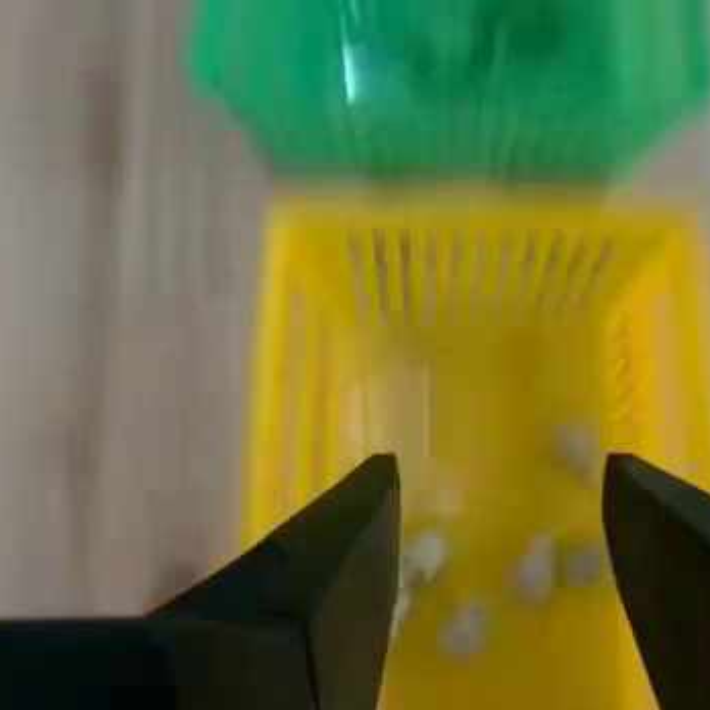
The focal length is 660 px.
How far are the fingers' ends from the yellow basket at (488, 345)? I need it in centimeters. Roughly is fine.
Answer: The gap between the jaw tips and the yellow basket at (488, 345) is about 11 centimeters.
